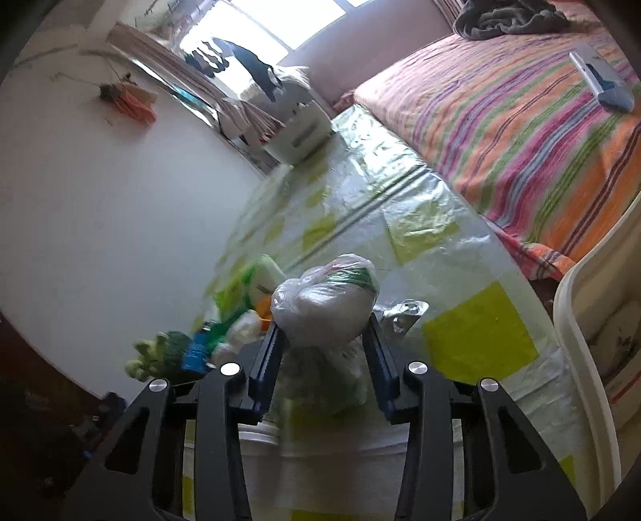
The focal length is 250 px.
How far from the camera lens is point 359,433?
0.393 ft

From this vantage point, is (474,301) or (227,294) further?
(227,294)

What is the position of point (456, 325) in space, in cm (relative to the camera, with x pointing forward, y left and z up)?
(12.3, -7.7, -3.6)

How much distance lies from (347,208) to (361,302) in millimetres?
212

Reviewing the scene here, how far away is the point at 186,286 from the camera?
74.2cm

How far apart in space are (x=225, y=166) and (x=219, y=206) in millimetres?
347

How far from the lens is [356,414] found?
13.0cm

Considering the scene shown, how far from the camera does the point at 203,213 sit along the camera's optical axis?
0.964 meters

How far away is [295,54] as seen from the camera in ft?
5.714

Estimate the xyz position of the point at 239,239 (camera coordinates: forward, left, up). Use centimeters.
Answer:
(62.7, 21.8, 6.3)

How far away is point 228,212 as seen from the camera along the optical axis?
1.101 meters

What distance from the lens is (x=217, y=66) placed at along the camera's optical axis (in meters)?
1.236

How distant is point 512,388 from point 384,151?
0.348m

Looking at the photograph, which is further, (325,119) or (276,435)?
(325,119)

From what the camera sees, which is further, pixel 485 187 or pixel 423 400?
pixel 485 187

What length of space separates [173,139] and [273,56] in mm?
1629

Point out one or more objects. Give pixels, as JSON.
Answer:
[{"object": "cream plastic bin", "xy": [577, 321]}]

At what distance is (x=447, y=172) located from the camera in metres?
0.264
